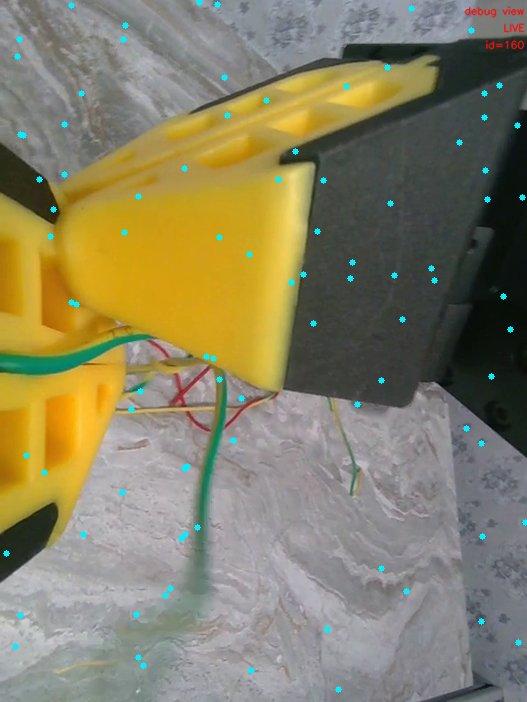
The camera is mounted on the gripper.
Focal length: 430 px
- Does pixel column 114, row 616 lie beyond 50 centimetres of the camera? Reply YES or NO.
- NO
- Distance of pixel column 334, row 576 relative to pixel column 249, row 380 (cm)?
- 39.2 centimetres
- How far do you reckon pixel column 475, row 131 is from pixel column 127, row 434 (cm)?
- 28.9 centimetres
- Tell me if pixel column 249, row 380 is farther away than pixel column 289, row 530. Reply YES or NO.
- NO
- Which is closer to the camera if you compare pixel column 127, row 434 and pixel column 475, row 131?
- pixel column 475, row 131
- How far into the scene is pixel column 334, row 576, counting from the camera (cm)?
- 39.6 centimetres
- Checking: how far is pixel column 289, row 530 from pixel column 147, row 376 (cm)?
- 18.3 centimetres
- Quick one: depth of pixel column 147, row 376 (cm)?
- 32.2 centimetres
